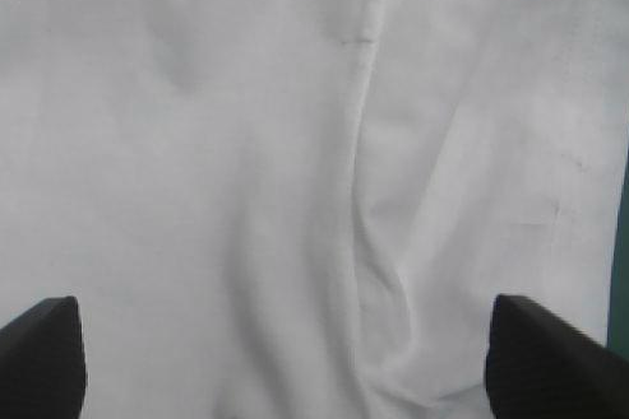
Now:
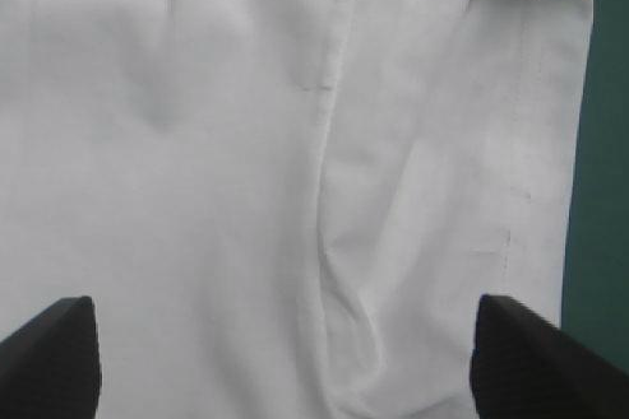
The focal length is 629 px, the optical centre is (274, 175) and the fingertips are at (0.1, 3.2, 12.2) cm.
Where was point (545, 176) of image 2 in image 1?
[599, 142]
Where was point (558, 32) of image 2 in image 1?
out of view
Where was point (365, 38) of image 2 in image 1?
out of view
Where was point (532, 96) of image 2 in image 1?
[588, 54]
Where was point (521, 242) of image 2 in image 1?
[570, 214]
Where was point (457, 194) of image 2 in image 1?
[502, 160]
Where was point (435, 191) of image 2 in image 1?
[479, 157]
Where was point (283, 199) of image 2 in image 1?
[317, 163]
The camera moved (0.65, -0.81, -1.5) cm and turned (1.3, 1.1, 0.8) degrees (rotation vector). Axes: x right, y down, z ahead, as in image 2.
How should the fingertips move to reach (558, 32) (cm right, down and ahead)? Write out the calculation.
In image 1: out of view, so can't triangulate
Estimated depth ~ 21.7 cm
Right of the camera = (x - centre x) * depth / focal length = (558 - 274) * 21.7 / 629 = 9.8 cm
Down from the camera = (y - centre y) * depth / focal length = (32 - 175) * 21.7 / 629 = -4.9 cm
Offset = (right, down, depth) - fingertips = (9.8, -4.9, 21.7) - (0.1, 3.2, 12.2) = (9.7, -8.1, 9.5) cm
Between the fingers? no
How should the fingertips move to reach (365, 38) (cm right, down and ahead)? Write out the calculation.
In image 1: out of view, so can't triangulate
Estimated depth ~ 22.4 cm
Right of the camera = (x - centre x) * depth / focal length = (365 - 274) * 22.4 / 629 = 3.2 cm
Down from the camera = (y - centre y) * depth / focal length = (38 - 175) * 22.4 / 629 = -4.9 cm
Offset = (right, down, depth) - fingertips = (3.2, -4.9, 22.4) - (0.1, 3.2, 12.2) = (3.1, -8.1, 10.2) cm
Between the fingers? no
